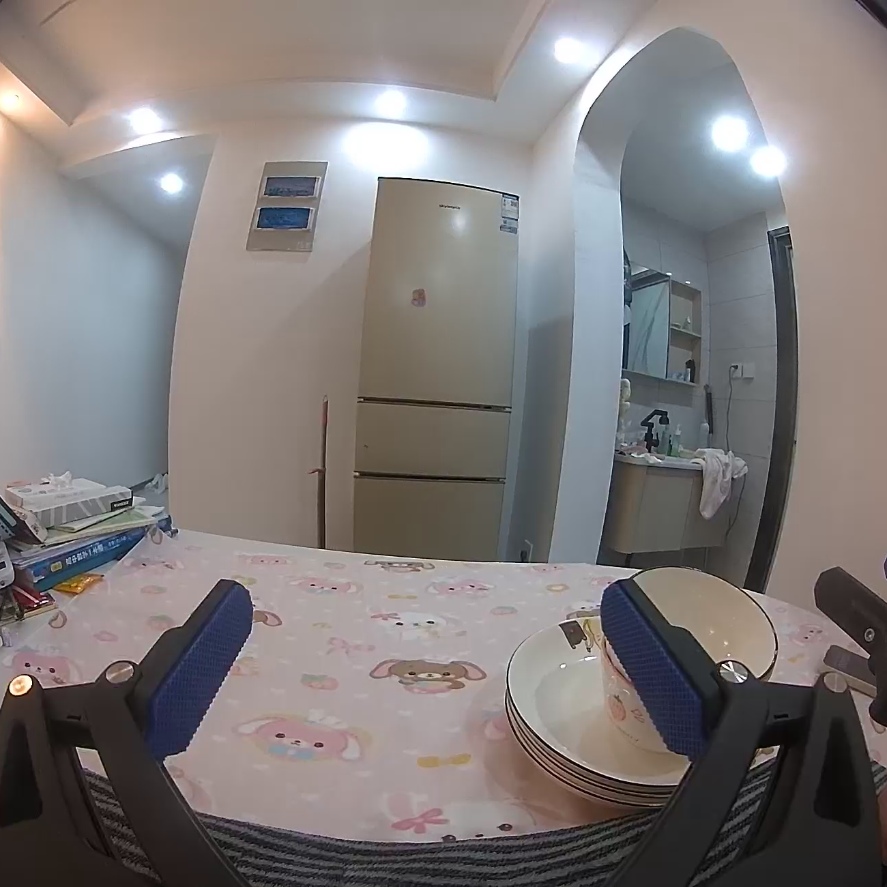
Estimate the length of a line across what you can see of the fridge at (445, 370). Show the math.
Actual size ≈ 51.1 cm
Edge pixels: (360, 365), (512, 375)
Size in pixels = √((512 − 360)² + (375 − 365)²) = 152 px
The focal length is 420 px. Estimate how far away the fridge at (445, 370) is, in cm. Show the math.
Depth = focal length × actual size / size in pixels = 420 × 51.1 / 152 = 141.2 cm
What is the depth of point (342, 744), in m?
0.23
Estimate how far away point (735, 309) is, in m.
1.82
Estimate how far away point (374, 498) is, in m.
1.38
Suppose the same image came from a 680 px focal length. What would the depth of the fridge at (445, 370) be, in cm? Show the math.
Depth = focal length × actual size / size in pixels = 680 × 51.1 / 152 = 228.6 cm
